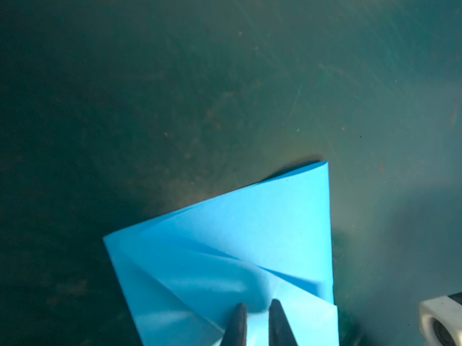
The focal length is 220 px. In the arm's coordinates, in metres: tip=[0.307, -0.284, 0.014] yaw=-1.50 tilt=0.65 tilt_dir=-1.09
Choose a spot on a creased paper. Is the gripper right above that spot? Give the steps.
Creased paper: at (236, 241)
Spot straight below the gripper: (251, 298)
Offset right in the picture ≈ -0.007 m
Offset up in the picture ≈ 0.028 m
Picture right, in the arm's axes = (cos(yaw), sin(yaw)) = (cos(-1.50), sin(-1.50)) = (0.071, -0.997)
Picture up, in the arm's axes = (-sin(yaw), cos(yaw)) = (0.997, 0.071)
Move = offset right × picture right + offset up × picture up = -0.007 × (0.071, -0.997) + 0.028 × (0.997, 0.071) = (0.027, 0.009) m
Goal = tip + move = (0.307, -0.284) + (0.027, 0.009) = (0.334, -0.275) m
Length of the move = √(0.027² + 0.009²) = 0.028 m
Lined up (within 0.02 m)? 0.028 ≥ 0.02, so no
